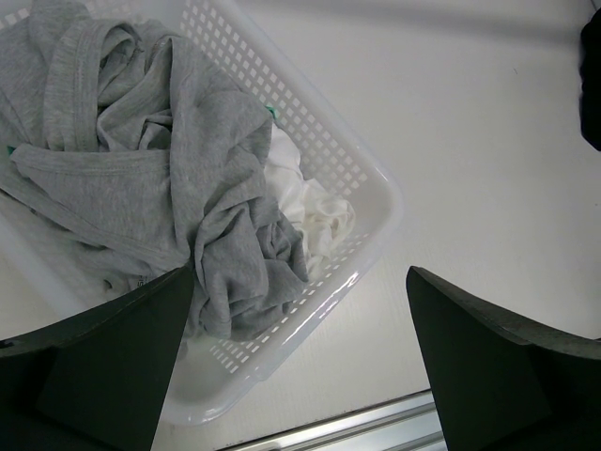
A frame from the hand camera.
Would tapping the cloth seen at column 141, row 143 from the right move it closer to the middle of the image?
[A] yes [B] no
B
Which way does the cloth seen at column 141, row 143 travel if it's shoved outward, away from the photo's middle, right or left?
[A] left [B] right
A
